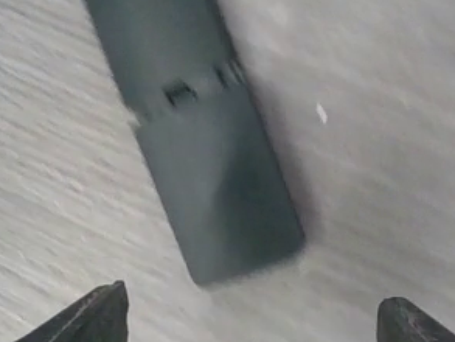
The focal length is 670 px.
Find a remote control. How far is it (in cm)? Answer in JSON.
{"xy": [168, 61], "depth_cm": 20.3}
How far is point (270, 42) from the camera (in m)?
0.207
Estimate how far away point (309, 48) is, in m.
0.204
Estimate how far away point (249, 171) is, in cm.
20.5
